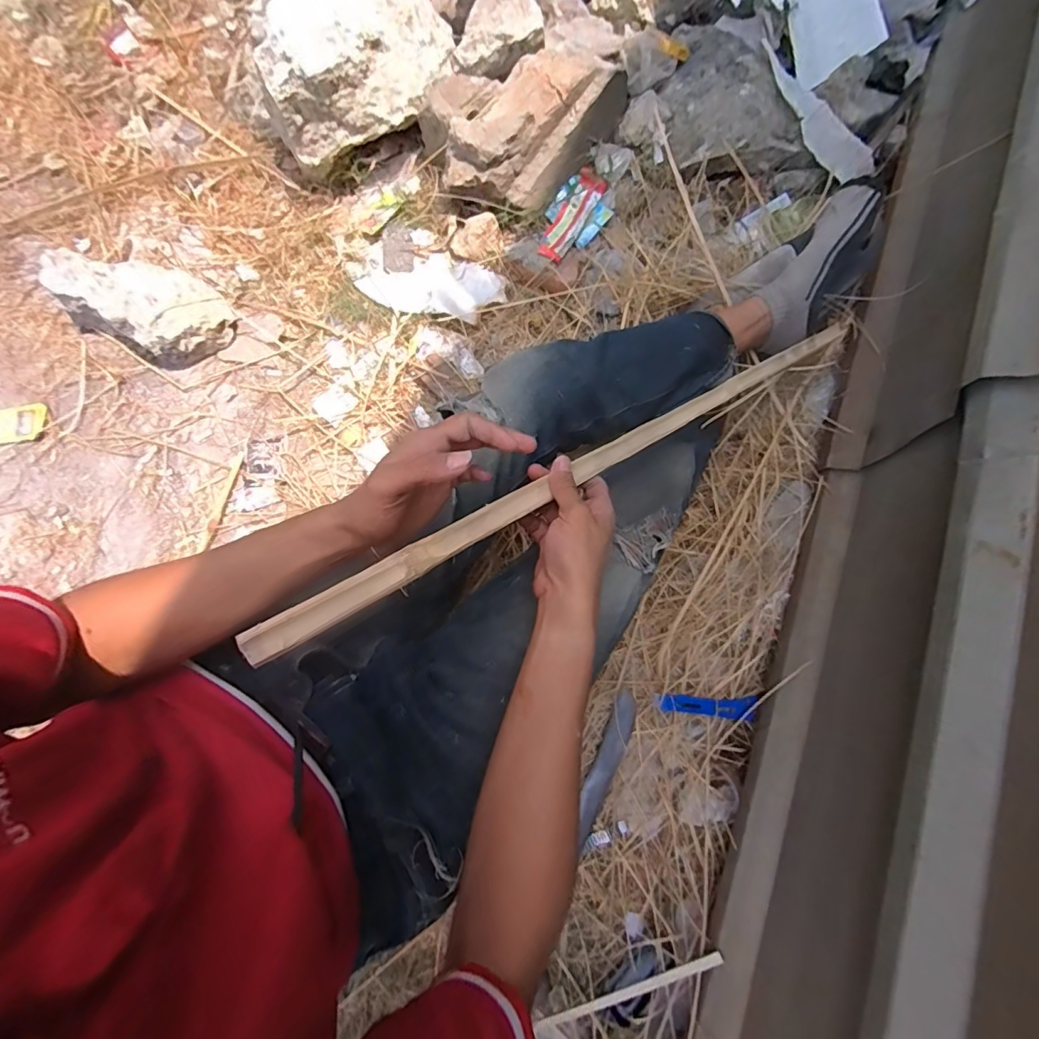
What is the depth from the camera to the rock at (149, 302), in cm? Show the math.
Edges: (41, 255), (228, 346)
Actual size across the view: about 37.8 cm
Size in pixels = sqrt((228 - 41)^2 + (346 - 255)^2) = 208 px
Focal length: about 490 px
Depth = focal length * actual size / size in pixels = 490 * 37.8 / 208 = 89.0 cm
